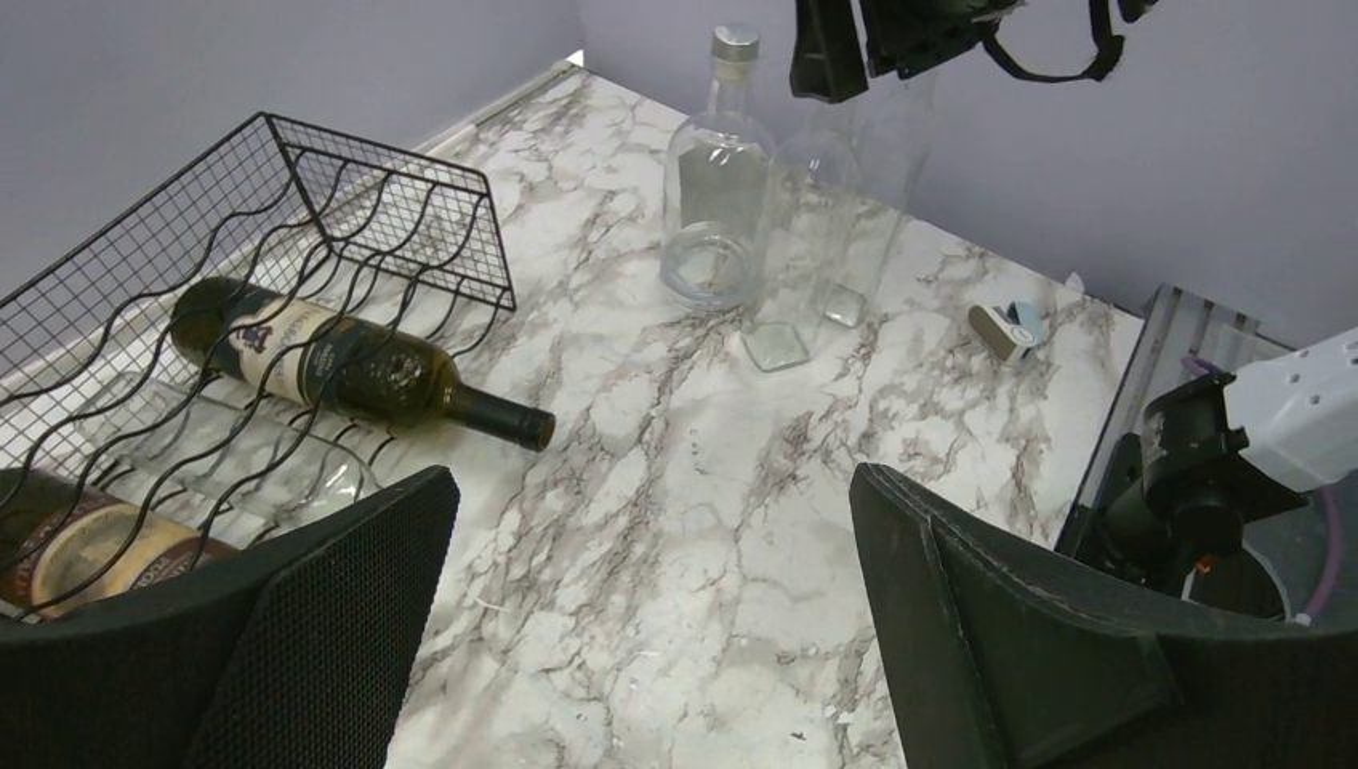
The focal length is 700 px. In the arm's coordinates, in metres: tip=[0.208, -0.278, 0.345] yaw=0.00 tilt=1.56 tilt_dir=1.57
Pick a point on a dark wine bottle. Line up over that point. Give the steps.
Dark wine bottle: pixel (63, 524)
Where the gripper would land: below the picture
Offset right in the picture ≈ -0.336 m
Offset up in the picture ≈ 0.116 m
Picture right, in the arm's axes = (cos(yaw), sin(yaw)) = (cos(0.00), sin(0.00)) = (1.000, 0.000)
Picture up, in the arm's axes = (-sin(yaw), cos(yaw)) = (0.000, 1.000)
Move = offset right * picture right + offset up * picture up = -0.336 * (1.000, 0.000) + 0.116 * (0.000, 1.000) = (-0.336, 0.116) m
Target = tip + move = (0.208, -0.278) + (-0.336, 0.116) = (-0.128, -0.162) m
Length of the move = sqrt((-0.336)^2 + 0.116^2) = 0.355 m
Lined up already (within 0.02 m)? 0.355 >= 0.02, so no
